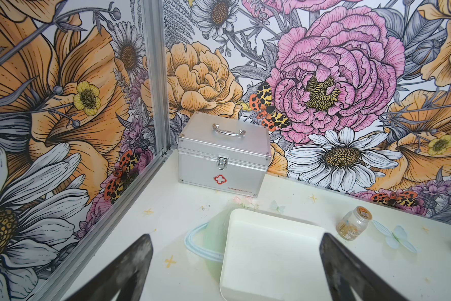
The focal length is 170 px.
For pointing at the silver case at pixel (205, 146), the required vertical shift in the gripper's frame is down.
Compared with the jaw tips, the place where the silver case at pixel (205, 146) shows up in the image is higher.
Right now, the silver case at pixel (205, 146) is 37 cm from the gripper tips.
